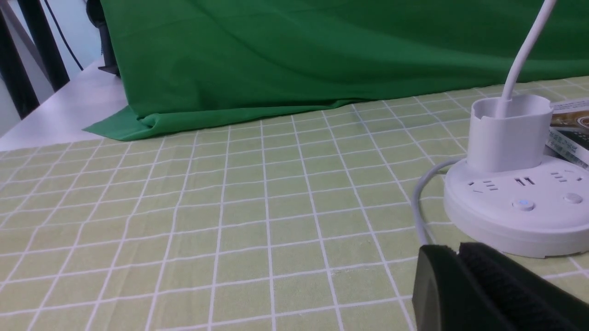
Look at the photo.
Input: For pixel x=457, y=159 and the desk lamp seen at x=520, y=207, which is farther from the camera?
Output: Pixel x=457, y=159.
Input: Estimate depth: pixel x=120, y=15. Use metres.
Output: 0.584 m.
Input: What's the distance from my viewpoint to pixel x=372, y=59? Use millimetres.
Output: 609 mm.
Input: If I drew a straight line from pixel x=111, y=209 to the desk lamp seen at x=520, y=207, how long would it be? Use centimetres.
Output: 41.0 cm.
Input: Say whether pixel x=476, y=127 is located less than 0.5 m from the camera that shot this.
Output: Yes.
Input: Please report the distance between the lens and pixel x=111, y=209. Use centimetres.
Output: 46.8 cm.
